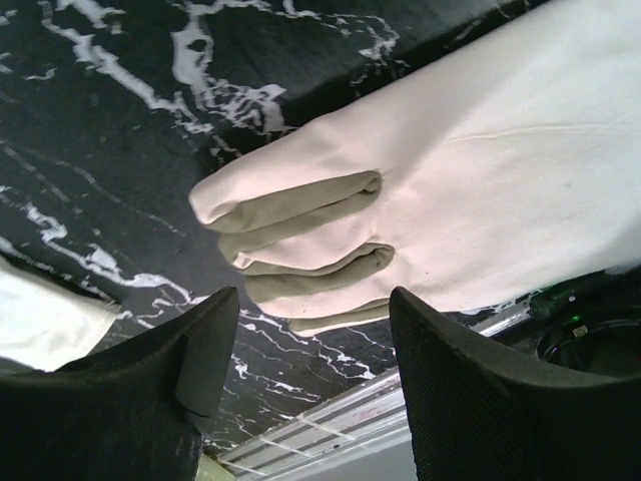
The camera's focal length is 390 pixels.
farthest of the point at [531, 375] and the point at [566, 124] ... The point at [566, 124].
the point at [441, 97] distance to camera ... 13.8 cm.
foreground pick, the point at [267, 109] vs the point at [582, 361] ... The point at [267, 109].
3D dist the point at [441, 97] to the point at [582, 361] ... 16.4 cm.
estimated depth of the point at [207, 116] ... 16.2 cm.
